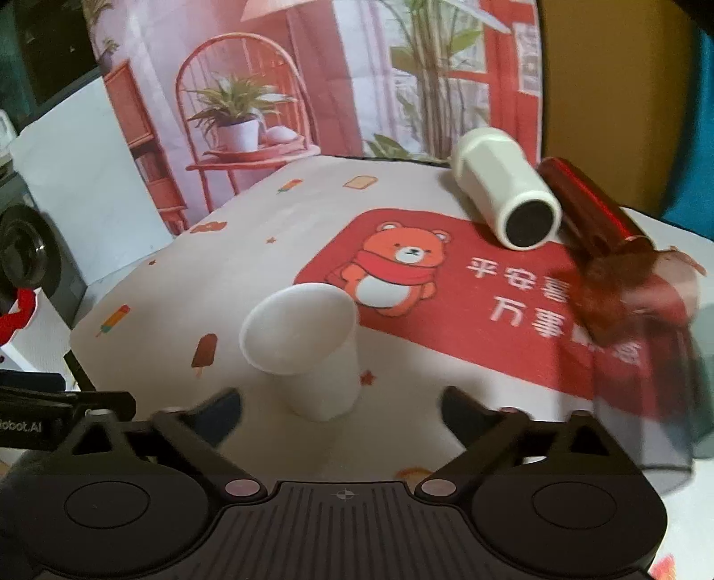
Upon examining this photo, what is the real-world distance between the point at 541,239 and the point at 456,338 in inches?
5.70

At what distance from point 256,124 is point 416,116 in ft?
1.284

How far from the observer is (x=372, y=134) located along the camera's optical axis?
654 mm

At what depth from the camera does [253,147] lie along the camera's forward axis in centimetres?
76.5

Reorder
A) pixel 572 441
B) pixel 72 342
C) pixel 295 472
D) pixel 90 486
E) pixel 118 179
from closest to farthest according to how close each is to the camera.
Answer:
pixel 90 486 → pixel 572 441 → pixel 295 472 → pixel 72 342 → pixel 118 179

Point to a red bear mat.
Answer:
(468, 285)

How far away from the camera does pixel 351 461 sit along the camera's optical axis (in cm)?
18.3

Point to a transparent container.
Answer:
[646,379]

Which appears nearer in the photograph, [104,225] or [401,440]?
[401,440]

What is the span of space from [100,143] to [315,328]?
161.8cm

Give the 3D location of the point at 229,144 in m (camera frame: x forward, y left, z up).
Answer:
(0.777, 0.314, 0.450)

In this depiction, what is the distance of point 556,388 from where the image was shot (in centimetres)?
18.7

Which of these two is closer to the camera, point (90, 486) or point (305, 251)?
point (90, 486)

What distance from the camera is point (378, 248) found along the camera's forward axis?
327 mm

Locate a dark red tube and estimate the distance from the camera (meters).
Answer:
[589, 209], 0.252 meters

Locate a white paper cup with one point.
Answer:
[308, 352]

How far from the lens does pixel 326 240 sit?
353 millimetres

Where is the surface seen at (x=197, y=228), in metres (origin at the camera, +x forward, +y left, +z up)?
(0.443, 0.218, 0.121)

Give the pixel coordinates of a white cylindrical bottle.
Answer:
(504, 196)

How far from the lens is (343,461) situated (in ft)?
0.605

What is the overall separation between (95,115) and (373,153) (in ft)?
4.341

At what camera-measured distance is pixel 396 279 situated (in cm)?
29.0
